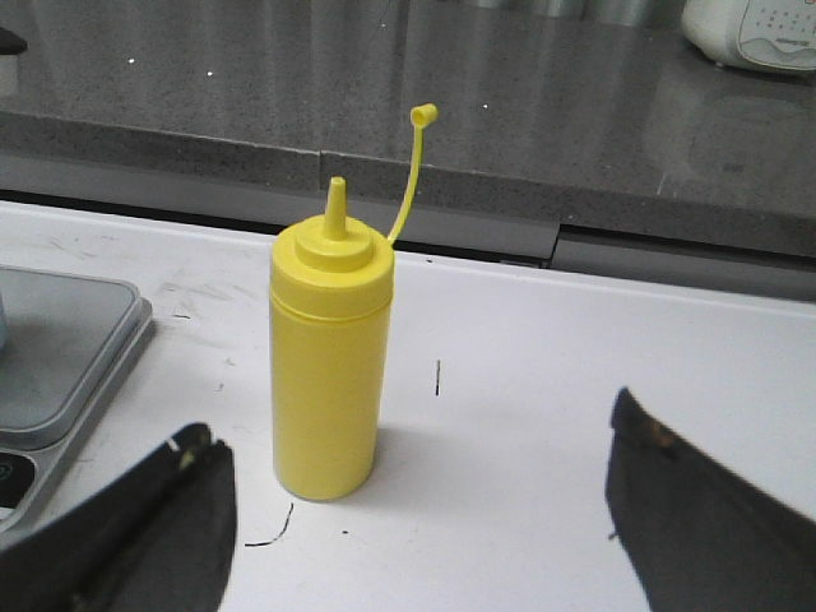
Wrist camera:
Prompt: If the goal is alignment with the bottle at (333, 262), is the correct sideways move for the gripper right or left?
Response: Left

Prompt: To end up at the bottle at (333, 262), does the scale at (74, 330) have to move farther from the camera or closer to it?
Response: Closer

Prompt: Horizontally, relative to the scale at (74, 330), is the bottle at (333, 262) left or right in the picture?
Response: Right

